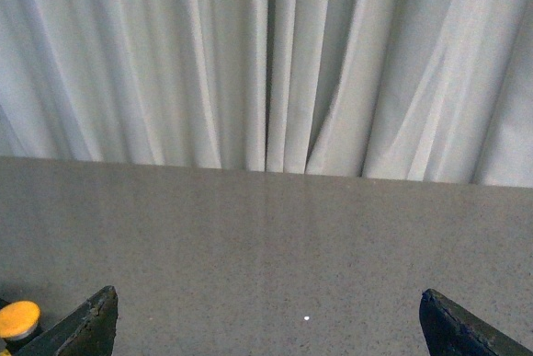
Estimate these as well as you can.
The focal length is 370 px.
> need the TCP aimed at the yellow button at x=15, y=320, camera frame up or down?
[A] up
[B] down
B
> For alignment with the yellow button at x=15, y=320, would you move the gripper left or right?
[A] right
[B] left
B
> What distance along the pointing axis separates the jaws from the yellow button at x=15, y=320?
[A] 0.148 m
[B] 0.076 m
A
